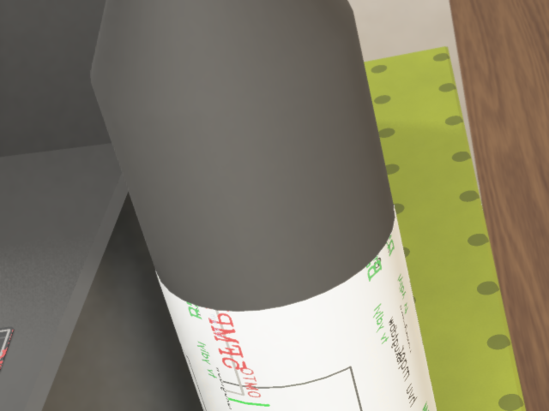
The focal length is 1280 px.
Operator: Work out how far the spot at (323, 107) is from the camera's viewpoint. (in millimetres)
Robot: The spot at (323, 107) sits 394 mm from the camera.
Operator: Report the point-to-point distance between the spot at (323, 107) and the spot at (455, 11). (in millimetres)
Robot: The distance separating the spot at (323, 107) and the spot at (455, 11) is roughly 2192 mm.
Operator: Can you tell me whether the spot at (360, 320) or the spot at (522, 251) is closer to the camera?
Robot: Between the spot at (360, 320) and the spot at (522, 251), the one more in the foreground is the spot at (360, 320).
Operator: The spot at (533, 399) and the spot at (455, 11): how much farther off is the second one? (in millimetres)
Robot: The depth offset of the spot at (455, 11) relative to the spot at (533, 399) is 925 mm.
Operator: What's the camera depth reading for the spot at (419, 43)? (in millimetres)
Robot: From the lens, the spot at (419, 43) is about 1044 mm away.
